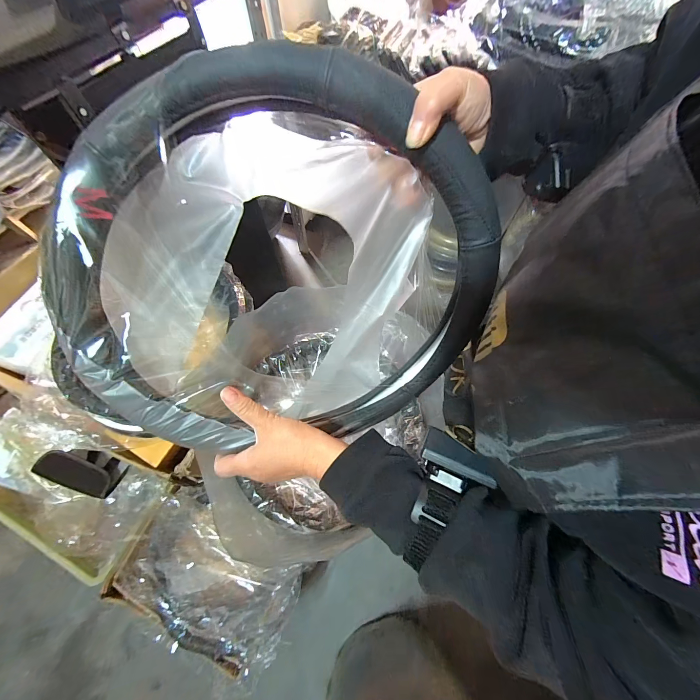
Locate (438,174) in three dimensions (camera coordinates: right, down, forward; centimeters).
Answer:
(7.0, -13.9, 23.4)

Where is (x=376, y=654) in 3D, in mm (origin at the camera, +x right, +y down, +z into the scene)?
(66, 751, 729)

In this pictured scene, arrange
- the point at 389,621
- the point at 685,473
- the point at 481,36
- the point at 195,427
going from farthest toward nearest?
1. the point at 389,621
2. the point at 481,36
3. the point at 195,427
4. the point at 685,473

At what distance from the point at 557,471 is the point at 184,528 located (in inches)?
32.64

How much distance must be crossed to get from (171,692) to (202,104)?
1.439m

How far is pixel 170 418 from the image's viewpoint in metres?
0.272

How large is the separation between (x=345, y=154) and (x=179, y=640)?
0.997 m

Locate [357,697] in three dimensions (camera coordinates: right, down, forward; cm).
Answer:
(1.6, 75.6, 64.2)

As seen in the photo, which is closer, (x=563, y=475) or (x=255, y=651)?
(x=563, y=475)

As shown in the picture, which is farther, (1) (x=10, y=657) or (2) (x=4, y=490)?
(1) (x=10, y=657)

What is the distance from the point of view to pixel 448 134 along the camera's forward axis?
0.225m

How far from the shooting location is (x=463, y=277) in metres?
0.276

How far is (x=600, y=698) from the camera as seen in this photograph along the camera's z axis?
15.2 centimetres

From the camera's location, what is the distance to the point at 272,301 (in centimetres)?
50.2

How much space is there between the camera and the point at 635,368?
0.141m

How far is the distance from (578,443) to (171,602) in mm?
897

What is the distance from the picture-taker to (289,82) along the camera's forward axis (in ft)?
0.690

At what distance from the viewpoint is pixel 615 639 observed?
15.1cm

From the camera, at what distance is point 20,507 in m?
0.838

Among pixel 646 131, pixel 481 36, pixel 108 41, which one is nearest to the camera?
pixel 646 131

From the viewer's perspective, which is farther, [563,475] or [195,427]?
[195,427]

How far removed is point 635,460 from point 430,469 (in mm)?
157

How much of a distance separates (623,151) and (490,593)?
0.320 metres
